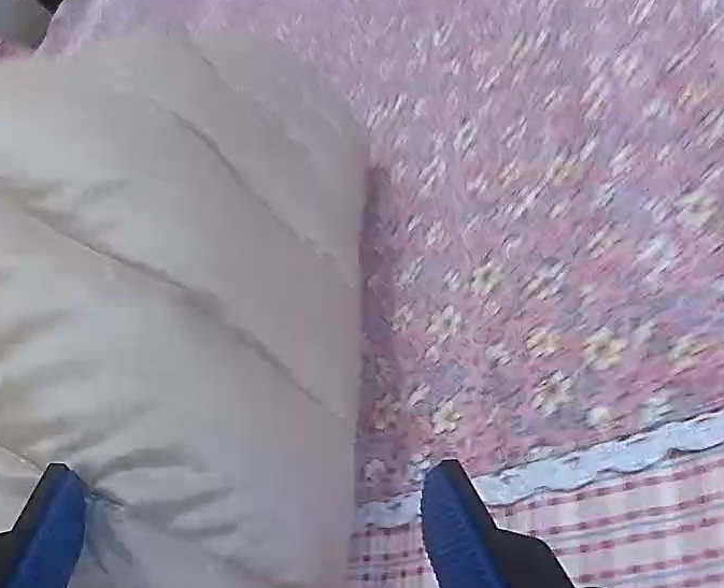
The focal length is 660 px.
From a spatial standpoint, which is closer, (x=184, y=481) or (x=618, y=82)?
(x=184, y=481)

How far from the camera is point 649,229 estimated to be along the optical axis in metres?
0.158

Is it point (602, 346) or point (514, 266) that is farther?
point (514, 266)

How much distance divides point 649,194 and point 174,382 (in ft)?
0.419

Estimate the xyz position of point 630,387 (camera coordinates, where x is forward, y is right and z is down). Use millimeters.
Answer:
(139, 60, 20)

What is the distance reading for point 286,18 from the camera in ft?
1.236

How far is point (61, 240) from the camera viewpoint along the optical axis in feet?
0.495

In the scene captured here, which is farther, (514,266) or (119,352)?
(514,266)

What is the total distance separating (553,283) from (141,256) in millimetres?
104

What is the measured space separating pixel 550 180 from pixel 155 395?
0.411 ft

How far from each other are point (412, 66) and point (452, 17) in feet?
0.100

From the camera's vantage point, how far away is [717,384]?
126 millimetres

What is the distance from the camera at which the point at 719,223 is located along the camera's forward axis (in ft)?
0.479

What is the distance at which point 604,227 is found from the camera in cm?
16.7

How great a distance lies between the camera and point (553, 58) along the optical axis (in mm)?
217

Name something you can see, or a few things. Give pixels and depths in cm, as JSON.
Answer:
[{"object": "jacket", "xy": [58, 384], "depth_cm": 12.9}]

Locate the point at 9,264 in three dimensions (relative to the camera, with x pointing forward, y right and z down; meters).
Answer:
(0.140, -0.082, -0.007)

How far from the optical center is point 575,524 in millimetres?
127
